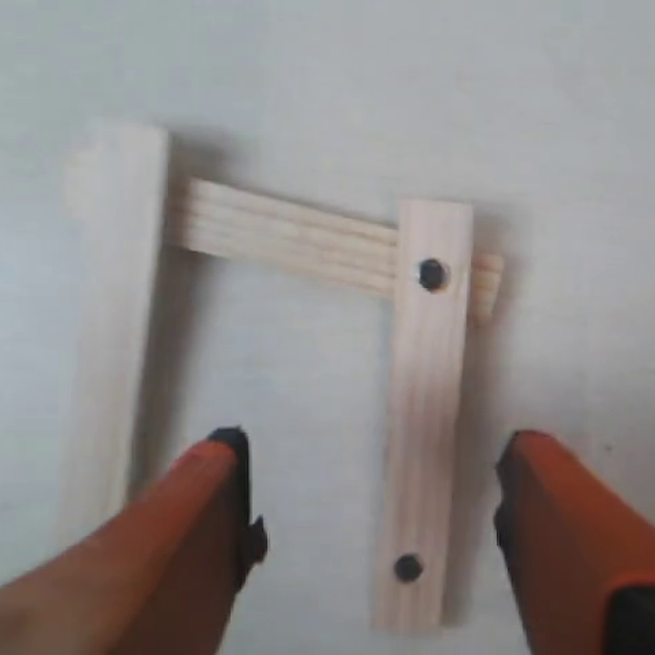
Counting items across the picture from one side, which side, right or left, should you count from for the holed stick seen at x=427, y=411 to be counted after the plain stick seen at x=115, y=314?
Left
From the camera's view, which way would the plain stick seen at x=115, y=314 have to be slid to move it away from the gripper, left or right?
Left
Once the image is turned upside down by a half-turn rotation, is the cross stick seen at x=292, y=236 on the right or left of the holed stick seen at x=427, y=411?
Right
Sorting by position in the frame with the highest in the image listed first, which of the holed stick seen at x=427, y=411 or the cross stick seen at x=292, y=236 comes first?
The cross stick
